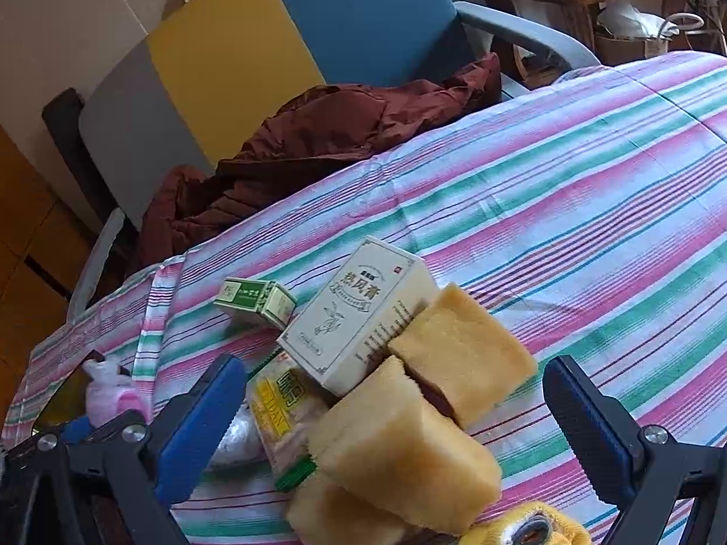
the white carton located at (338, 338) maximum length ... 9 centimeters
